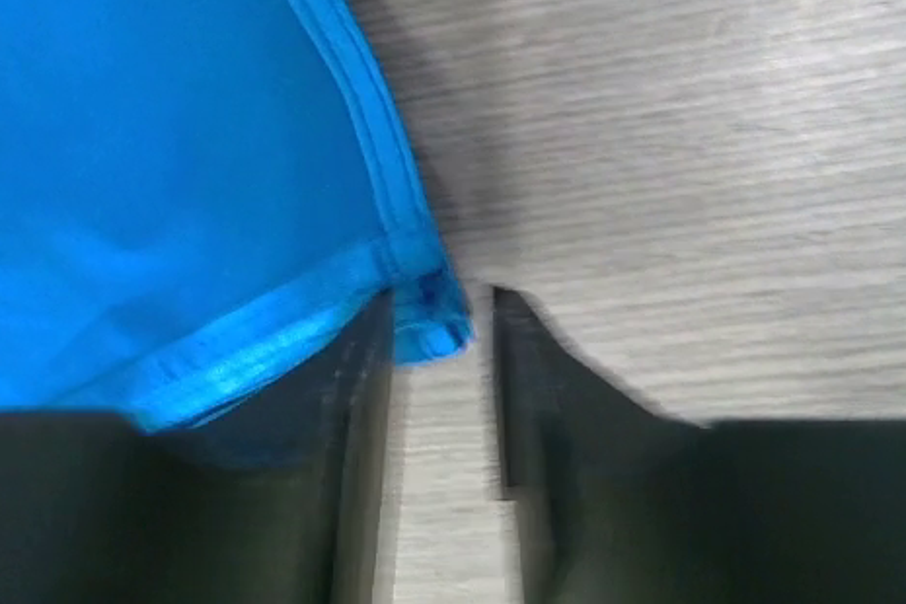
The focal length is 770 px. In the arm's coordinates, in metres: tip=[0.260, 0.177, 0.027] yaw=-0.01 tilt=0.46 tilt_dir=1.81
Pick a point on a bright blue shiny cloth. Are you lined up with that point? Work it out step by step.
Bright blue shiny cloth: at (127, 180)
Where the gripper would land: (451, 290)
Offset right in the image ~ -0.069 m
Offset up in the image ~ 0.018 m
Image right, in the arm's axes = (cos(yaw), sin(yaw)) = (cos(-0.01), sin(-0.01)) = (1.000, -0.010)
Image up, in the arm's axes = (-sin(yaw), cos(yaw)) = (0.010, 1.000)
Move = offset right * image right + offset up * image up = -0.069 * (1.000, -0.010) + 0.018 * (0.010, 1.000) = (-0.069, 0.019) m
Target = tip + move = (0.260, 0.177) + (-0.069, 0.019) = (0.191, 0.196) m
Length of the move = sqrt((-0.069)**2 + 0.019**2) = 0.072 m
Lined up (within 0.02 m)? 0.072 >= 0.02, so no
